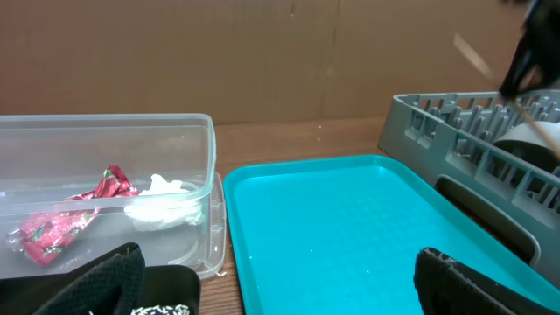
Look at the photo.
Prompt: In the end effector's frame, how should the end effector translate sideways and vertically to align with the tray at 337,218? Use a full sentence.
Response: It's 7.5 cm right and 16.3 cm down in the gripper's frame.

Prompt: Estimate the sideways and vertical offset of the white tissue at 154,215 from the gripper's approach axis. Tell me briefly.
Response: Shift 10.7 cm left and 7.7 cm down.

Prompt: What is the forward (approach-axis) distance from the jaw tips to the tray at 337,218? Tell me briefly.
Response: Approx. 23.1 cm.

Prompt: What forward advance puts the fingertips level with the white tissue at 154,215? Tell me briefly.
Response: Still 12.4 cm.

